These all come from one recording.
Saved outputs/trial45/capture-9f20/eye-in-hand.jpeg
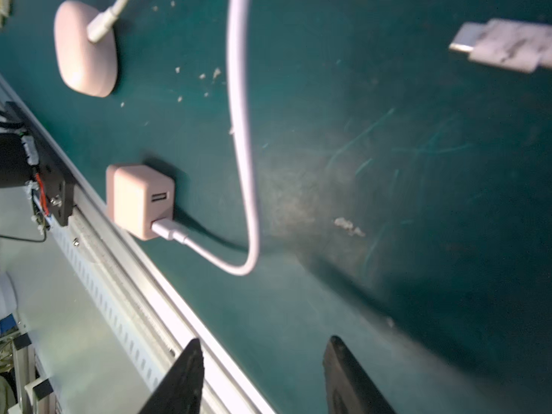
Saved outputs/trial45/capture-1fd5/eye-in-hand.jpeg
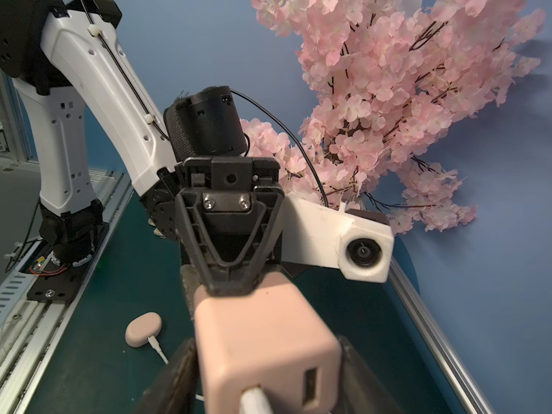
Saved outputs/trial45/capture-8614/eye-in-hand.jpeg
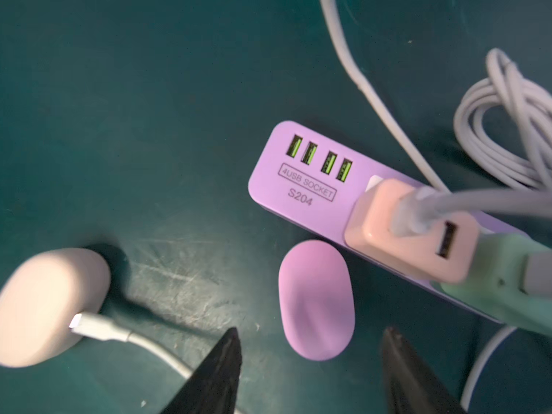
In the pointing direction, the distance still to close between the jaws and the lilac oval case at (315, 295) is 4 cm.
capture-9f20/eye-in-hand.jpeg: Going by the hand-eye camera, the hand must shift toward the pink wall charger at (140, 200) up.
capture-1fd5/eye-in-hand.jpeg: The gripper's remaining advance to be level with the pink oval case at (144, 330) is 25 cm.
